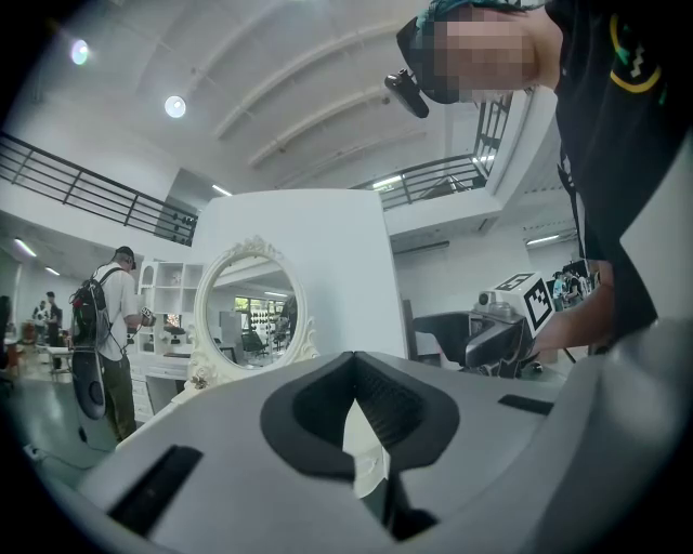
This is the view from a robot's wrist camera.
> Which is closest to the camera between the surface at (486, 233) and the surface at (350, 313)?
surface at (350, 313)
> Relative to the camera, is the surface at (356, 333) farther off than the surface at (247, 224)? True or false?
false
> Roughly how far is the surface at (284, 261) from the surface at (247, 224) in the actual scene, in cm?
157.5
